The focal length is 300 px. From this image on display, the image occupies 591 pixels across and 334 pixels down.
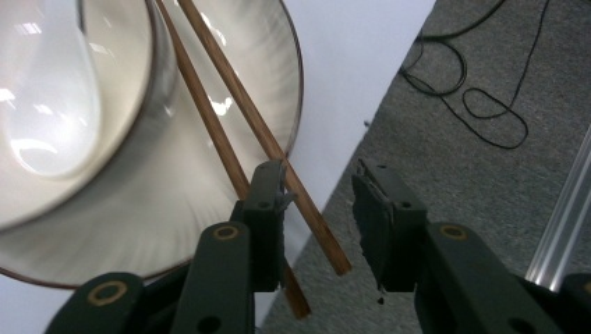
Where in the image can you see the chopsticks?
(246, 110)

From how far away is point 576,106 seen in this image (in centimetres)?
86.8

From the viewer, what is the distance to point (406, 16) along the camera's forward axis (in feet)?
0.61

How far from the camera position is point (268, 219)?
77mm

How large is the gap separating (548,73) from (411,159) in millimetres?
492

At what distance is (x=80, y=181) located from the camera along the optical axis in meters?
0.14

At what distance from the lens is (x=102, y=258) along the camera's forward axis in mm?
137

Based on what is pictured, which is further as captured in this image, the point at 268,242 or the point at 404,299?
the point at 404,299

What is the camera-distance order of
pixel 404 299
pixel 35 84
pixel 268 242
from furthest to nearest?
pixel 404 299
pixel 35 84
pixel 268 242

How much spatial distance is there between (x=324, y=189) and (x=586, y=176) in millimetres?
1051

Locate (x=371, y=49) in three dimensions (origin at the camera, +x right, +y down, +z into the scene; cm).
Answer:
(4.7, -7.2, 18.2)

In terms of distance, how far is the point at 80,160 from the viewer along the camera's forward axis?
13.6 cm

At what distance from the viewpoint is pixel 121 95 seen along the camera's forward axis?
13.7 centimetres

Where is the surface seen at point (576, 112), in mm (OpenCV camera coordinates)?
(813, -161, 866)

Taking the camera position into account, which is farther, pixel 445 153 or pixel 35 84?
pixel 445 153

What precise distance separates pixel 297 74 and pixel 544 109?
102.3 centimetres

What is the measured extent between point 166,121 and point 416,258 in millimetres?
135

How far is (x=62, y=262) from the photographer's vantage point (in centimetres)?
13.4
